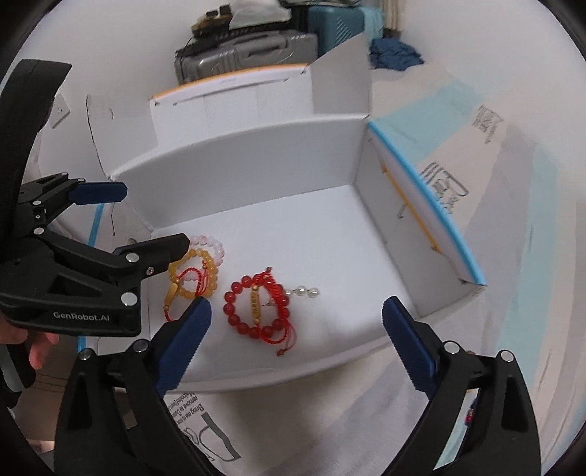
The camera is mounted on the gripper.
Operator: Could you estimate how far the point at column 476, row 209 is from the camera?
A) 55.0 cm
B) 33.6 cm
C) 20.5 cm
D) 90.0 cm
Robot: B
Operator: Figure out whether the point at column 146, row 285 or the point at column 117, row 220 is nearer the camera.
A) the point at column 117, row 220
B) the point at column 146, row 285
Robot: A
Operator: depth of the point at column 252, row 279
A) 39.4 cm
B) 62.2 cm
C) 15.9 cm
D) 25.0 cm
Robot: D
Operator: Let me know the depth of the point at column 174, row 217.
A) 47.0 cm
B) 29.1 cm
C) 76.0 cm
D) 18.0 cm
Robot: B
